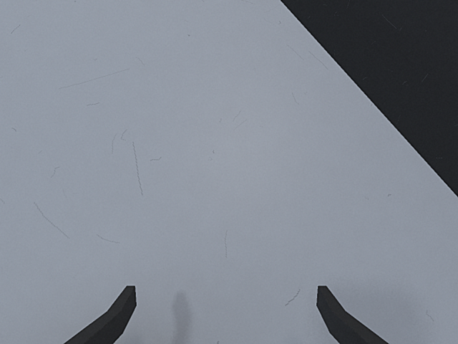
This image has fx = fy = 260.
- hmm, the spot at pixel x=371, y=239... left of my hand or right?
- Right for the spot at pixel x=371, y=239.
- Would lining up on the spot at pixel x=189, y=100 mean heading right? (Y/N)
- N
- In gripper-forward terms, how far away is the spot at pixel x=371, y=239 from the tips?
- Around 2.7 inches forward.
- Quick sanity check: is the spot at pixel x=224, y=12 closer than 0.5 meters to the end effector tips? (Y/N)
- Y
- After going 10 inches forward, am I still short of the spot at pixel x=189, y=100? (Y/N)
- N
